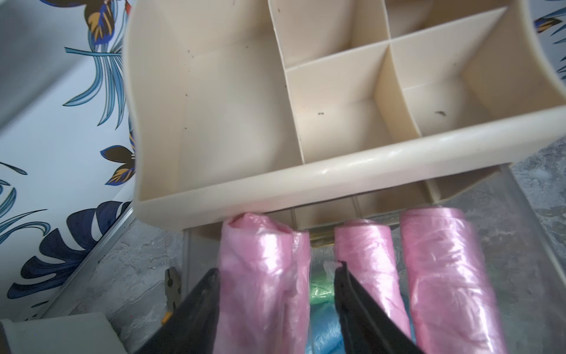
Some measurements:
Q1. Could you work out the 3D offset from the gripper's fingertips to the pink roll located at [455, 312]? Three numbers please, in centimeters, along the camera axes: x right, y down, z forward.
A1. (9.4, 2.2, 1.0)

